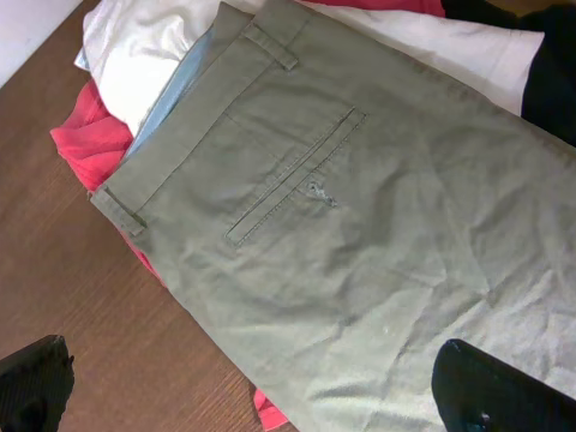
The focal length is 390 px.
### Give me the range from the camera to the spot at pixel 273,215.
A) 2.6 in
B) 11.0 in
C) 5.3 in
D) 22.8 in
B

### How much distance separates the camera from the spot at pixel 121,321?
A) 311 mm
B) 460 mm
A

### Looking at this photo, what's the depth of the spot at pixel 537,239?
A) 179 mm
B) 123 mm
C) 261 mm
C

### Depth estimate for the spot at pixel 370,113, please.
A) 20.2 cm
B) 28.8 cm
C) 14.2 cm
B

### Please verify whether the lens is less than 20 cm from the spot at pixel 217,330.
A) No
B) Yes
A

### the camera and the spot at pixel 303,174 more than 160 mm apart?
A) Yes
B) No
A

